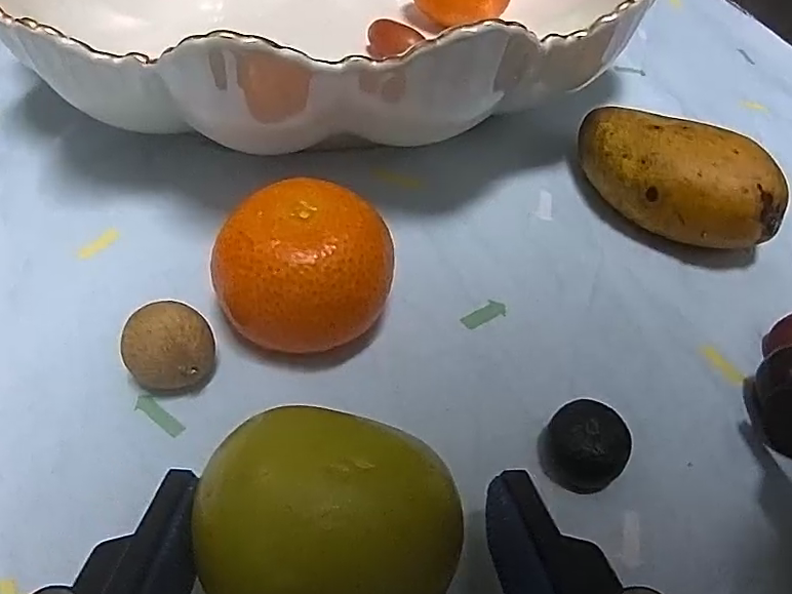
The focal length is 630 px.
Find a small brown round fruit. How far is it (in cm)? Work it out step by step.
Location: (167, 344)
Opposite edges: (120, 346), (214, 346)
Span in the image = 214 - 120 = 94 px
Physical span ≈ 2.3 cm
Depth = focal length * physical span / span in the image = 630 * 2.3 / 94 = 15.4 cm
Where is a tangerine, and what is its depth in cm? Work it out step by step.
Location: (304, 256)
Opposite edges: (210, 265), (393, 265)
Span in the image = 393 - 210 = 183 px
Physical span ≈ 4.4 cm
Depth = focal length * physical span / span in the image = 630 * 4.4 / 183 = 15.1 cm
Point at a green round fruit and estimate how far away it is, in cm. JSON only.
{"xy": [327, 520], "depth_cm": 8.9}
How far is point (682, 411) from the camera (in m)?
0.146
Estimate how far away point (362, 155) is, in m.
0.211
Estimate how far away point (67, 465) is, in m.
0.137
